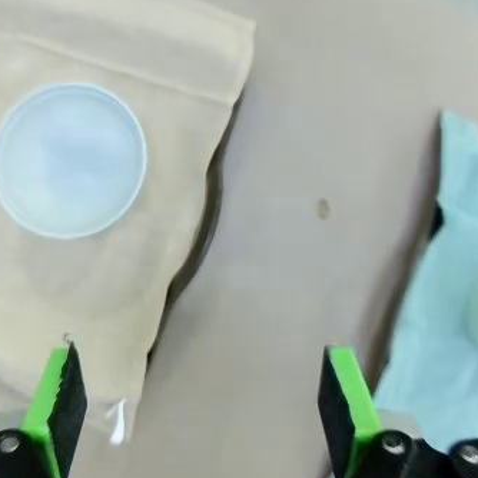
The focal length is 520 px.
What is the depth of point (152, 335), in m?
0.391
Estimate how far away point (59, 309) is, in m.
0.405
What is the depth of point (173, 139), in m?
0.409
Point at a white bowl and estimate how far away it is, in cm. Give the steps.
Pixel: (69, 161)
Opposite edges: (67, 83), (67, 239)
Span in the image = 239 − 83 = 156 px
Actual span ≈ 11.8 cm
Distance from the camera = focal length × actual span / span in the image = 520 × 11.8 / 156 = 39.3 cm
